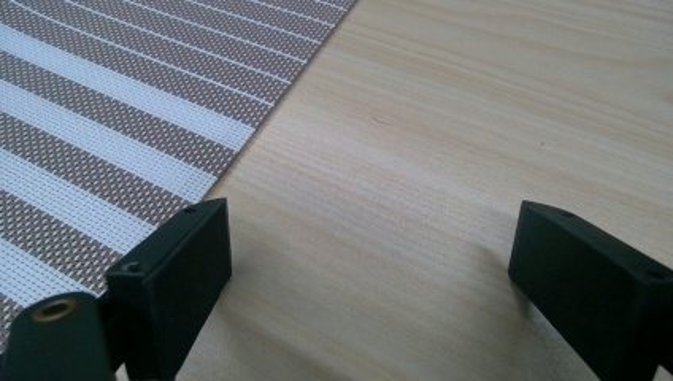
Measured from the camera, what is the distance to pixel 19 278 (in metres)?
0.100

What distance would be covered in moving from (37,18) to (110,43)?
0.136 ft

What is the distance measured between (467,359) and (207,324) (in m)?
0.071

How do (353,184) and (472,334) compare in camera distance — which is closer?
(472,334)

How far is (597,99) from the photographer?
5.28 inches

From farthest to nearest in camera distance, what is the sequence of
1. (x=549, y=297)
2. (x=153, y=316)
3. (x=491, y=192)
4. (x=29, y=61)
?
(x=29, y=61) → (x=491, y=192) → (x=549, y=297) → (x=153, y=316)

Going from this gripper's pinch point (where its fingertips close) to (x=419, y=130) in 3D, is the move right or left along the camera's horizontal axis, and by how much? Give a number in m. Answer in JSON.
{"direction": "right", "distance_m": 0.022}

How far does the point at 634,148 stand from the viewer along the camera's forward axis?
4.86 inches

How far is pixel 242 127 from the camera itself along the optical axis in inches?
4.95

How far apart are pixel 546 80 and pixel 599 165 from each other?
4.1 centimetres

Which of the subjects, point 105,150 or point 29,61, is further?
point 29,61

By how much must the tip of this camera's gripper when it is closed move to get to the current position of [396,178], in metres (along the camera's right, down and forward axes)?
(0.012, -0.010, 0.005)

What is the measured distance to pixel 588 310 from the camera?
66 millimetres

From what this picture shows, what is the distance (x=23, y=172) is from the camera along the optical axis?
0.117m

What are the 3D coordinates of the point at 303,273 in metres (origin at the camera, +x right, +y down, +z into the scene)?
(-0.009, 0.025, 0.102)

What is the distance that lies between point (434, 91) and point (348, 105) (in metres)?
0.035

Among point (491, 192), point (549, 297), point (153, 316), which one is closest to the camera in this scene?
point (153, 316)

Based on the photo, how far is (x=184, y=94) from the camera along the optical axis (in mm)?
134

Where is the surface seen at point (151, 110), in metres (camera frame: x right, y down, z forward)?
(-0.070, -0.030, 0.130)

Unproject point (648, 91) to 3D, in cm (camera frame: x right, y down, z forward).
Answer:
(12.4, -3.9, 13.7)

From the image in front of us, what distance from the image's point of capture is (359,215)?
4.36 inches

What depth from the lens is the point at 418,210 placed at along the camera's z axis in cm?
11.2

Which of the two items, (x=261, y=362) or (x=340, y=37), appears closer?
(x=261, y=362)

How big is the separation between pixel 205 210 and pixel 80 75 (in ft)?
0.363

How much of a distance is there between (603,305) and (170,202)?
115 mm

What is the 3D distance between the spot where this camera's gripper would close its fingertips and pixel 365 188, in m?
0.008

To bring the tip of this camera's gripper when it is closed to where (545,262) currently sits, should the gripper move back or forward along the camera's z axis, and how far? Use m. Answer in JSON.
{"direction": "back", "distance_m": 0.036}
